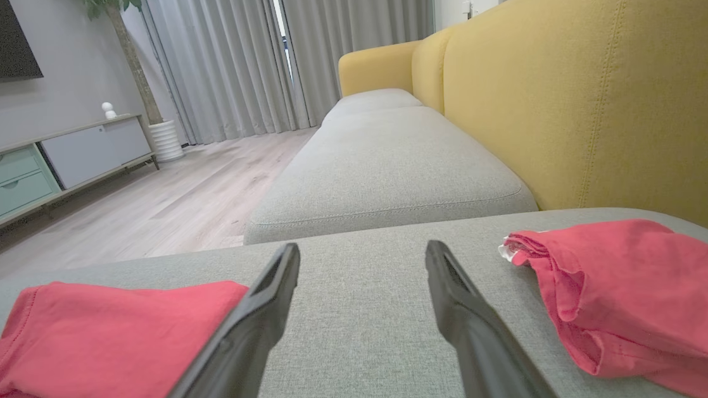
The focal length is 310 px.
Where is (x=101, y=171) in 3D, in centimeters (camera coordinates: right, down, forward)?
(-180.8, -20.0, 223.9)

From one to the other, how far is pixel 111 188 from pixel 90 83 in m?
0.922

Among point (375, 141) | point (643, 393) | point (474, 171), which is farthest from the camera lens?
point (375, 141)

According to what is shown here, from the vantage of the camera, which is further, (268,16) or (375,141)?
(268,16)

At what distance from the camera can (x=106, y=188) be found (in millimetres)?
2501

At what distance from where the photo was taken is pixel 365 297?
26.6 cm

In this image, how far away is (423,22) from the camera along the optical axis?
10.655 feet

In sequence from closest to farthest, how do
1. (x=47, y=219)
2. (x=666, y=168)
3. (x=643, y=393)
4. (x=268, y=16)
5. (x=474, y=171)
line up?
(x=643, y=393)
(x=666, y=168)
(x=474, y=171)
(x=47, y=219)
(x=268, y=16)

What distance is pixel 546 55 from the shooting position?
0.539 m

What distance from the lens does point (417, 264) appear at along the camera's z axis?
0.307m

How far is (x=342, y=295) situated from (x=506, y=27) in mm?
753

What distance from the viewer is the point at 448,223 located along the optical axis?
0.417 meters

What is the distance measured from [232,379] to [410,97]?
1.926 meters

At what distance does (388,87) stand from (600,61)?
2.303m

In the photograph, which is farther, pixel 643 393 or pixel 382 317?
pixel 382 317

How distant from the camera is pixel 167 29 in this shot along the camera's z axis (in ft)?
11.116

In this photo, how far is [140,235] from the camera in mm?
1489

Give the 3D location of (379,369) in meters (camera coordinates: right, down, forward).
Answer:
(0.017, 0.113, 0.196)

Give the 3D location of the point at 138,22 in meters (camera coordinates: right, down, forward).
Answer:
(-2.191, -1.795, 3.271)

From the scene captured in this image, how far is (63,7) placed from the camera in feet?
8.038

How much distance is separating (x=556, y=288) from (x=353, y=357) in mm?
142

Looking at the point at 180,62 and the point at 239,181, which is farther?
the point at 180,62

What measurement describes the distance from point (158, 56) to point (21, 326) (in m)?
4.076
